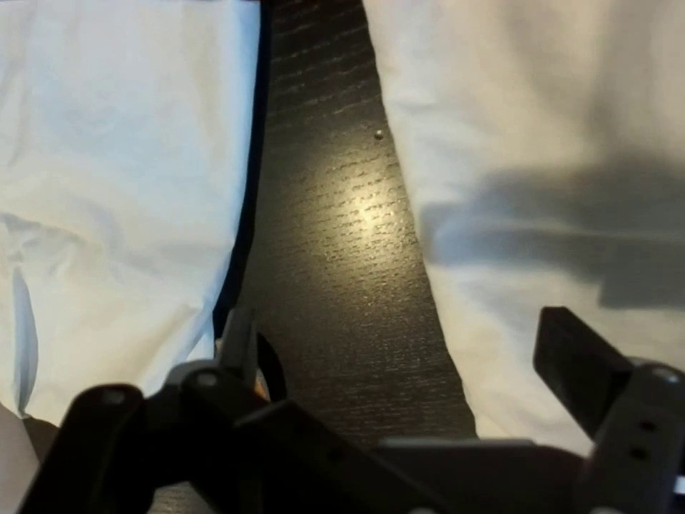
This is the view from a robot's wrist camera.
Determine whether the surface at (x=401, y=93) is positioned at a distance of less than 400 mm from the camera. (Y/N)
Y

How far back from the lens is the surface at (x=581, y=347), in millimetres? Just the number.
140

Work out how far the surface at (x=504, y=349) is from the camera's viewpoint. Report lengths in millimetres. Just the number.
214

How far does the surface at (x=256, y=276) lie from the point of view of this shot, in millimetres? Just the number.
282

